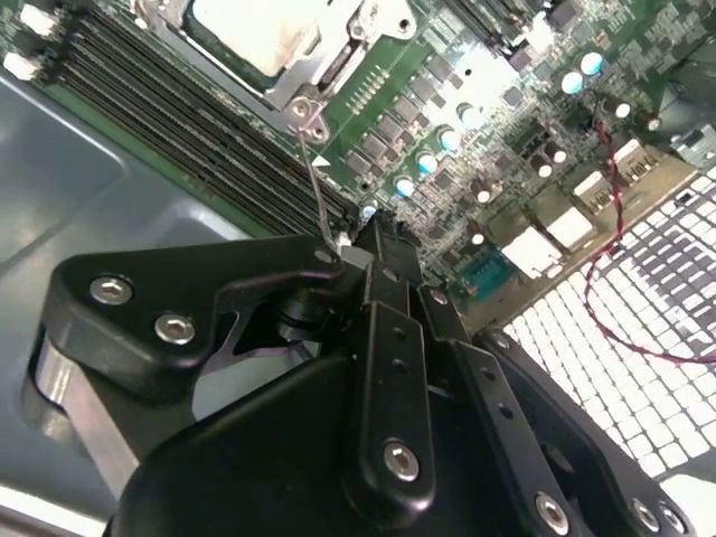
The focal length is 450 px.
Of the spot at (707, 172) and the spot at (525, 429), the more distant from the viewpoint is the spot at (707, 172).
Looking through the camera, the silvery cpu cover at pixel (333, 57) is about 0.176 metres away.
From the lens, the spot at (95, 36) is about 0.176 metres away.
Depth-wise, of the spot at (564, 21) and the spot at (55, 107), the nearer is the spot at (564, 21).
